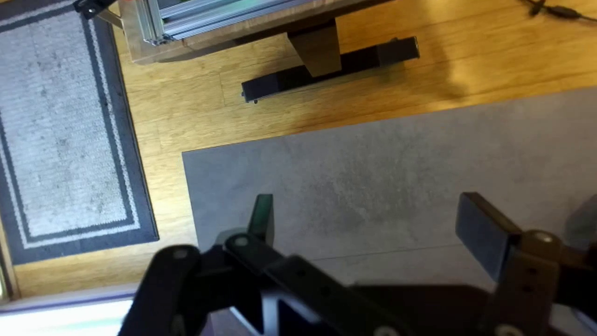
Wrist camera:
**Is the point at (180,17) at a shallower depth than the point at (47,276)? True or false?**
True

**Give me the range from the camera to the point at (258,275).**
0.10 m

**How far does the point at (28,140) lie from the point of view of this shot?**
1.57 m

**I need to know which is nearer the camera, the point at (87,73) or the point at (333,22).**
The point at (333,22)

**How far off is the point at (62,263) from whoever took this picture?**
1.61 m

